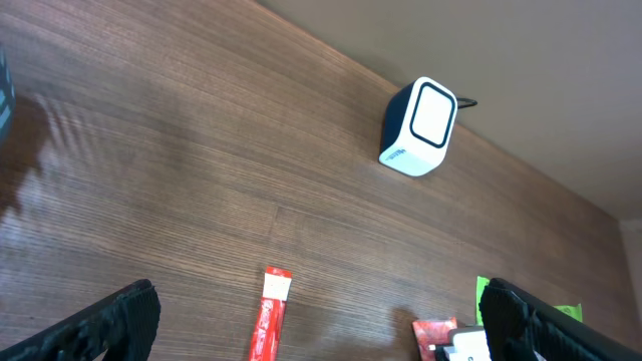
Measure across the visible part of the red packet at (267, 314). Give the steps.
True size ~ 2.7 cm
Endpoints: (259, 313), (282, 318)
Size in the image = sqrt((282 - 259)**2 + (318 - 313)**2) = 24 px
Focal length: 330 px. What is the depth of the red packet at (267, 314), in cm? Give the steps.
Depth = focal length * true size / size in the image = 330 * 2.7 / 24 = 37.1 cm
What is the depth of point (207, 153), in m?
0.370
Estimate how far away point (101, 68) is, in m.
0.340
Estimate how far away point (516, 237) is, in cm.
61.9
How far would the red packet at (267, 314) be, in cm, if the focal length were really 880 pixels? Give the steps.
Depth = focal length * true size / size in the image = 880 * 2.7 / 24 = 99.0 cm
